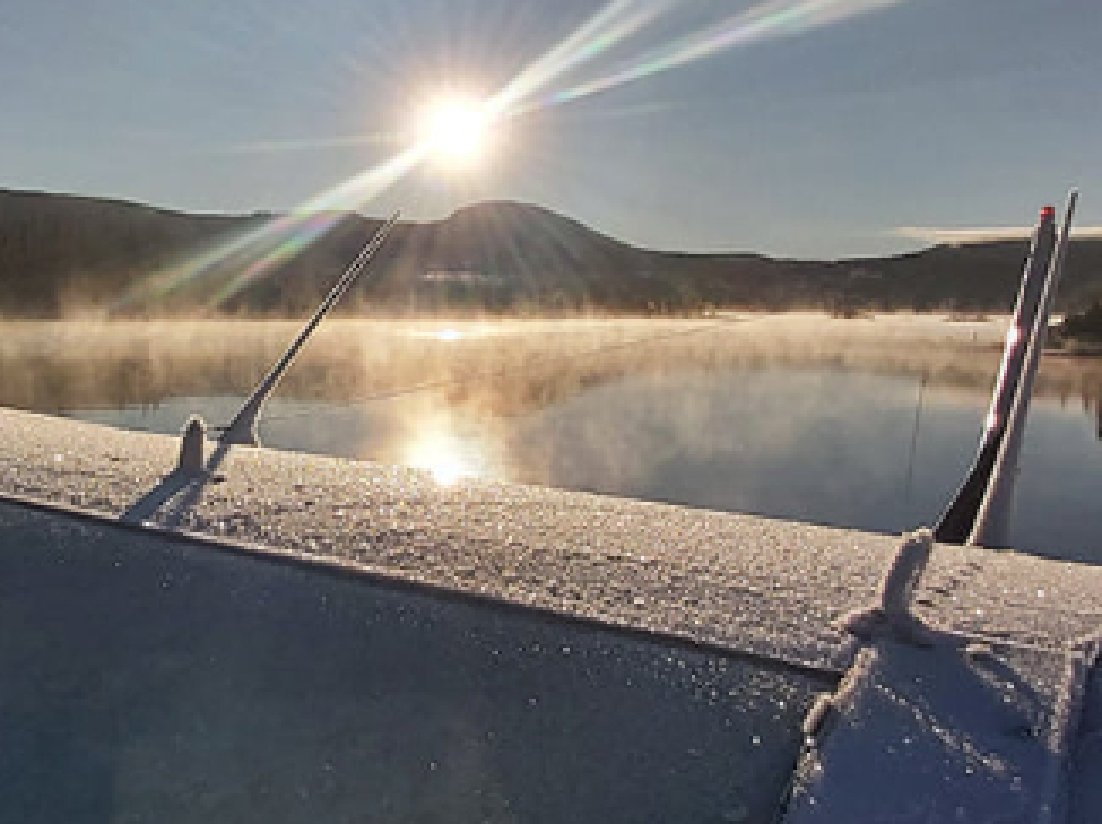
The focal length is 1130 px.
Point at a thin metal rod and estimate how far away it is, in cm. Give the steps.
Position in the image: (1022, 408)
Opposite edges: (988, 547), (1076, 191)
Size in pixels = sqrt((1076 - 988)^2 + (547 - 191)^2) = 367 px
True size: about 36.0 cm
Depth = focal length * true size / size in pixels = 1130 * 36.0 / 367 = 110.8 cm
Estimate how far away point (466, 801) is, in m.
0.820
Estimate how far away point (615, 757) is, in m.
0.825
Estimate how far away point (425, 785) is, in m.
0.826
